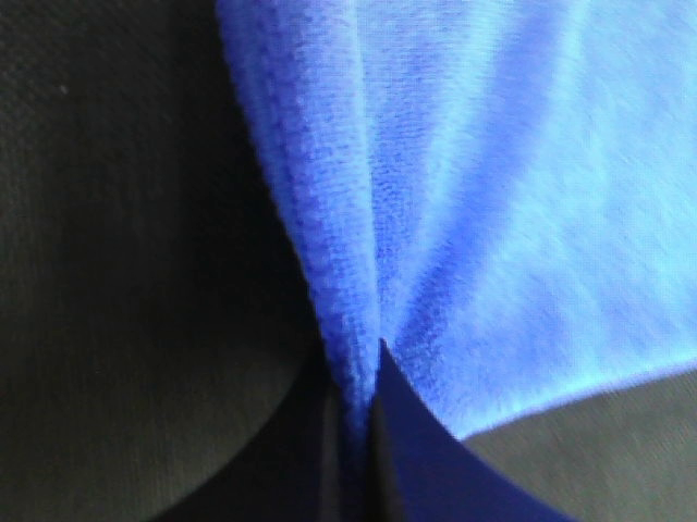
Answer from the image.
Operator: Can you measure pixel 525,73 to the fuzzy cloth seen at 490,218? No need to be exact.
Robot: They're about 4 cm apart.
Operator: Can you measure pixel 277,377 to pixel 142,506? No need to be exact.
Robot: They're about 4 cm apart.
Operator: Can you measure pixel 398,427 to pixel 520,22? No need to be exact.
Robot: They're about 11 cm apart.
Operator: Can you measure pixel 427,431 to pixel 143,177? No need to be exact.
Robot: They're about 7 cm apart.
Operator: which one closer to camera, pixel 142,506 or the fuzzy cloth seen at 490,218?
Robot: Pixel 142,506 is in front.
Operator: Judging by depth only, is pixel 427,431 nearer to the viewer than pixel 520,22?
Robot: Yes
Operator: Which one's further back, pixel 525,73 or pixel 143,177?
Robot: Pixel 525,73 is the more distant one.
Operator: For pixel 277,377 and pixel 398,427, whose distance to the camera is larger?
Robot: That would be pixel 277,377.
